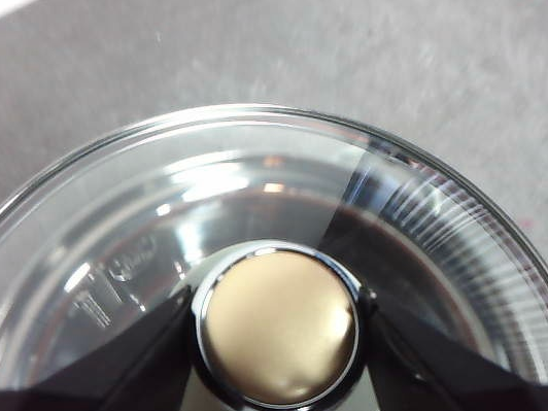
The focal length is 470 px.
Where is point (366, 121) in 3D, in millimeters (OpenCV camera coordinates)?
(89, -82, 451)

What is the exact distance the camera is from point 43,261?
208mm

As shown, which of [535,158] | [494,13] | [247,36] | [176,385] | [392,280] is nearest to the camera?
[176,385]

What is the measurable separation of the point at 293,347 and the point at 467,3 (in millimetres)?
562

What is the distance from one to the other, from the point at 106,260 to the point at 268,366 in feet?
0.48

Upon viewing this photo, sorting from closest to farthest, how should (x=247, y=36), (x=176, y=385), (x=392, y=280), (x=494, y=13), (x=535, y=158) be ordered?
(x=176, y=385) → (x=392, y=280) → (x=535, y=158) → (x=247, y=36) → (x=494, y=13)

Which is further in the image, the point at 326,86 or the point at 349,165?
the point at 326,86

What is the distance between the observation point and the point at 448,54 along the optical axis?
1.655ft

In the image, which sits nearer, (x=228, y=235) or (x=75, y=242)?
(x=75, y=242)

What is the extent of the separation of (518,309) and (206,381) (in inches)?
5.63

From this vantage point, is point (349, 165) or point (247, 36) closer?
point (349, 165)

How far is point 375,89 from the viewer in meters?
0.47

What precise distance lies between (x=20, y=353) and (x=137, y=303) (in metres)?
0.06

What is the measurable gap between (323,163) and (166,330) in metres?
0.14

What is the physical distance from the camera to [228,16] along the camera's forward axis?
51.7 cm

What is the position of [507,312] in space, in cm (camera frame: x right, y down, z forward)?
(9.8, 4.5, 19.6)

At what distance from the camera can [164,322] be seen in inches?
4.17

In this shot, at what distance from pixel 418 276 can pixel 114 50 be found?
15.54 inches

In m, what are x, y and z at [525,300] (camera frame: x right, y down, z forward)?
(0.103, 0.039, 0.191)

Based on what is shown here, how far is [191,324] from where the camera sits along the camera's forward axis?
119 mm

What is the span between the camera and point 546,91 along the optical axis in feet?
1.59

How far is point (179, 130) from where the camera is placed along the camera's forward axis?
0.22 meters

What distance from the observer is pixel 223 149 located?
0.23 m
